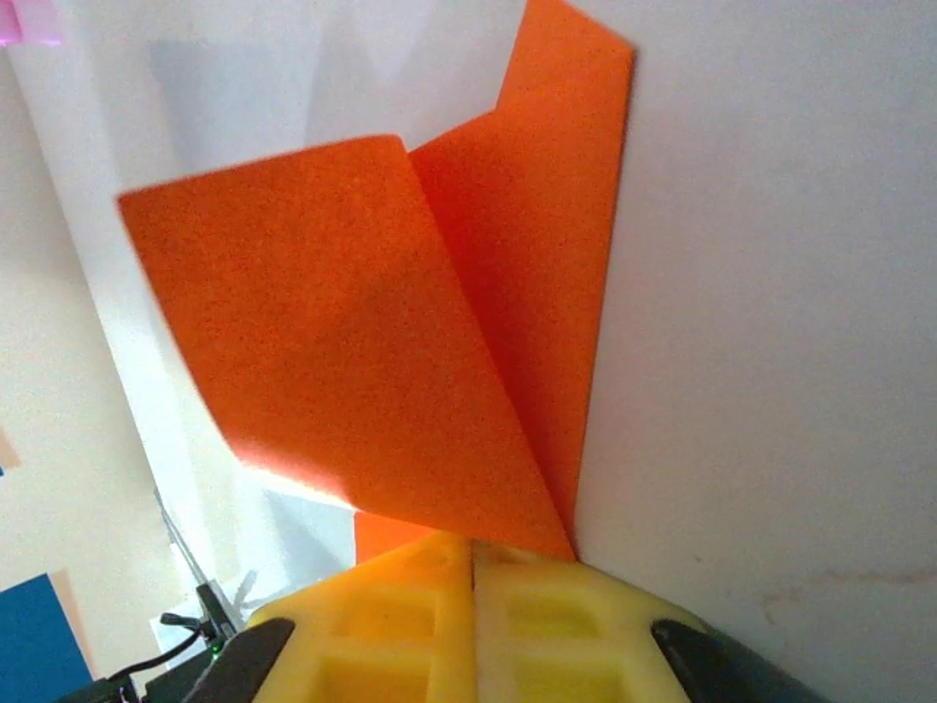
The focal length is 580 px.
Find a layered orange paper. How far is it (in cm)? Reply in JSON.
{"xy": [382, 311], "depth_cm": 7.0}
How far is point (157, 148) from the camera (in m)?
0.194
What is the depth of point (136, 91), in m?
0.192
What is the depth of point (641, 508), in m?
0.065
